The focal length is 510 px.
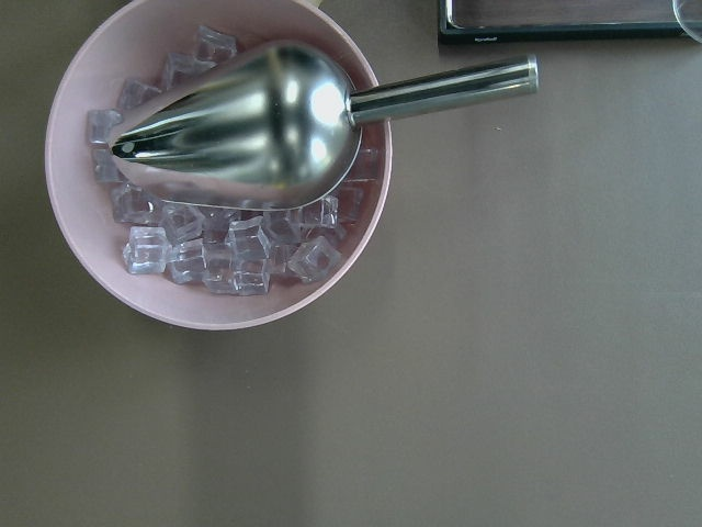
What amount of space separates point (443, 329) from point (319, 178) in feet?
0.53

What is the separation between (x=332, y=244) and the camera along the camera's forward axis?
32.0 cm

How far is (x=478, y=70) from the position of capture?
0.25 m

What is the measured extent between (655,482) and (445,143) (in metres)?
0.29

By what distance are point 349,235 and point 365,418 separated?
5.83 inches

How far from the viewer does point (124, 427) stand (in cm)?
39.0

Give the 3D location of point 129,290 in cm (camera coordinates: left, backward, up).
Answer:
(13.1, -29.9, -1.7)

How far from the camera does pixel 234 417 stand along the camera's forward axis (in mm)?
386

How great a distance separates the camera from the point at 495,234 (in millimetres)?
377

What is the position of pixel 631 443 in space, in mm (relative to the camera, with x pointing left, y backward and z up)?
(-205, -372, -133)

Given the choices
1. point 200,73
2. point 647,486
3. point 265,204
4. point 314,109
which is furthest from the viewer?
point 647,486

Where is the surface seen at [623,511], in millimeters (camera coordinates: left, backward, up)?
(-200, -372, -183)

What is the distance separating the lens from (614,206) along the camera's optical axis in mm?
373

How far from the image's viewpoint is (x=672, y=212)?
1.217 feet

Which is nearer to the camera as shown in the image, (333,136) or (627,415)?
(333,136)

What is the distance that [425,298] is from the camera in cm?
38.0

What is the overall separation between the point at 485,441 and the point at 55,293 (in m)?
0.35

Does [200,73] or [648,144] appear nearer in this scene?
[200,73]

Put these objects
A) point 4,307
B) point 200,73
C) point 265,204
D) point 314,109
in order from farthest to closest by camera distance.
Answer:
1. point 4,307
2. point 200,73
3. point 265,204
4. point 314,109

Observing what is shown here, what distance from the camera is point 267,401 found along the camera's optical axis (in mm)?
385

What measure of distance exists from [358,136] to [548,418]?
0.25m

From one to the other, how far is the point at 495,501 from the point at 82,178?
36.3cm

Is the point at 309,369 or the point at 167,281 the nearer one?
the point at 167,281
